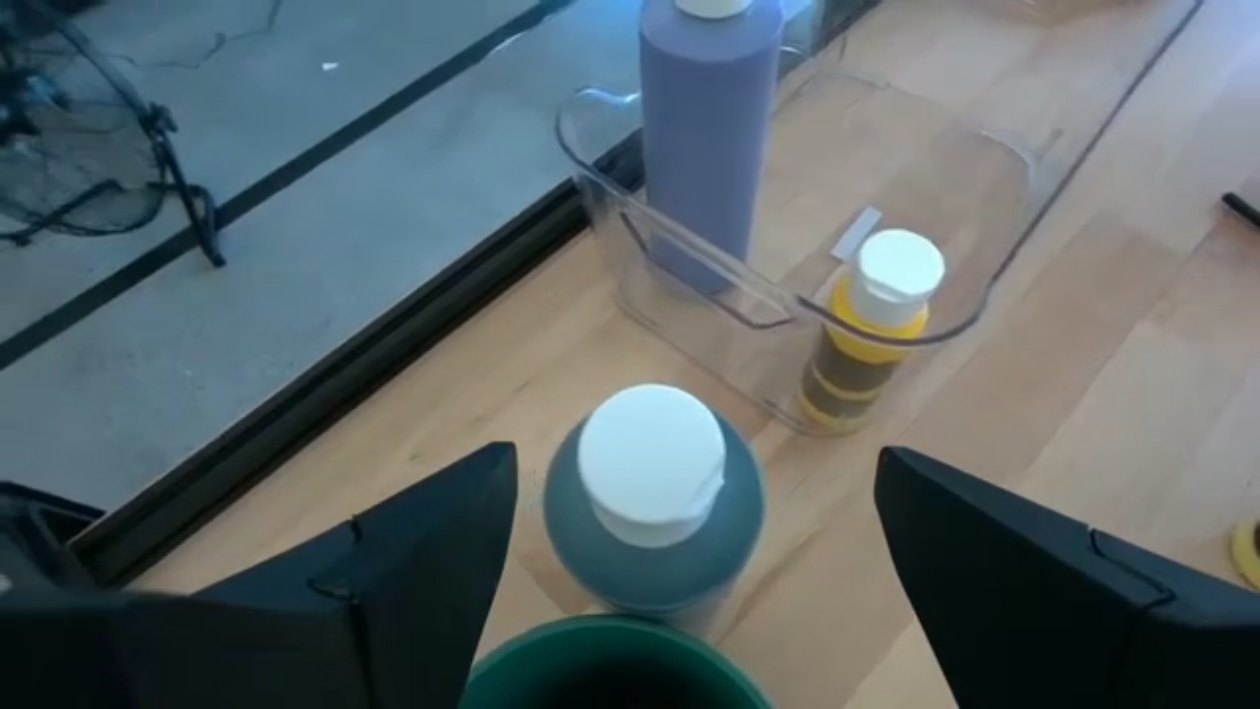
(1) Scanning the image from right to left, is the white cap at (x=650, y=440) passed before the yellow bottle at (x=890, y=278)?
Solution: no
(2) If the image were rotated 180 degrees, which side of the green cup would the yellow bottle at (x=890, y=278) be on, right or left?
Solution: left
(3) If two balls were rolled at equal speed straight from the camera, one to the lilac bottle at (x=711, y=40) and one to the white cap at (x=650, y=440), which object would be hit first, the white cap at (x=650, y=440) or the lilac bottle at (x=711, y=40)?
Solution: the white cap
(4) Suppose the lens is sharp at the distance of the yellow bottle at (x=890, y=278). Is the white cap at (x=650, y=440) blurry from being behind the focus or in front of the focus?
Solution: in front of the focus
